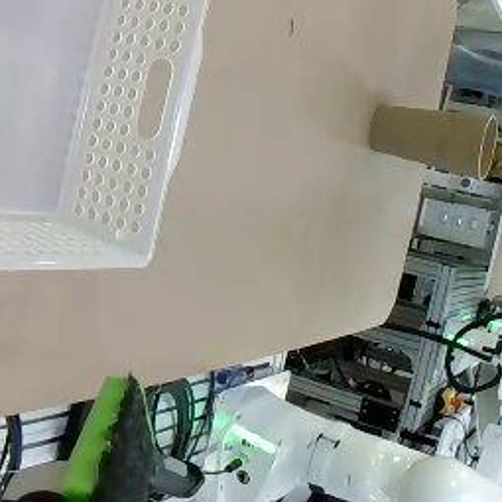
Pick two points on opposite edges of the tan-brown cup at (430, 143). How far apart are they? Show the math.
Real span ≈ 7.0 cm
Edge pixels: (427, 163), (437, 111)
Span in the image = √((437 - 427)² + (163 - 111)²) = 53 px
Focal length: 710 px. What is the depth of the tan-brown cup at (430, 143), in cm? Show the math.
Distance = focal length · real span / span in the image = 710 · 7.0 / 53 = 93.8 cm
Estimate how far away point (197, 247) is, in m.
0.63
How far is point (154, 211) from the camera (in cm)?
44.3
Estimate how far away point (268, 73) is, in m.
0.68
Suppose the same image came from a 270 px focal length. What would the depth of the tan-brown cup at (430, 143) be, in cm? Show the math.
Distance = focal length · real span / span in the image = 270 · 7.0 / 53 = 35.7 cm
